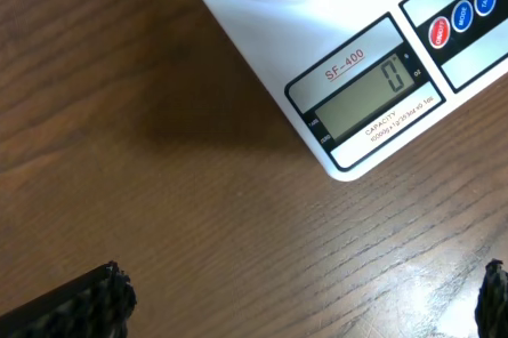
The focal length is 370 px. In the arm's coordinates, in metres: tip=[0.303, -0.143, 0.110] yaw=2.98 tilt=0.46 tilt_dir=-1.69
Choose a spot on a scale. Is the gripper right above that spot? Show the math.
Scale: at (488, 51)
Going straight down, the gripper lands at: (310, 218)
Error right in the image ≈ 0.092 m
Error up in the image ≈ 0.092 m
Image right, in the arm's axes = (cos(yaw), sin(yaw)) = (cos(2.98), sin(2.98)) = (-0.987, 0.161)
Image up, in the arm's axes = (-sin(yaw), cos(yaw)) = (-0.161, -0.987)
Move = error right × image right + error up × image up = 0.092 × (-0.987, 0.161) + 0.092 × (-0.161, -0.987) = (-0.106, -0.076) m
New position = tip + move = (0.303, -0.143) + (-0.106, -0.076) = (0.197, -0.219) m
Length of the move = √((-0.106)² + (-0.076)²) = 0.130 m
Lined up (within 0.02 m)? 0.130 ≥ 0.02, so no
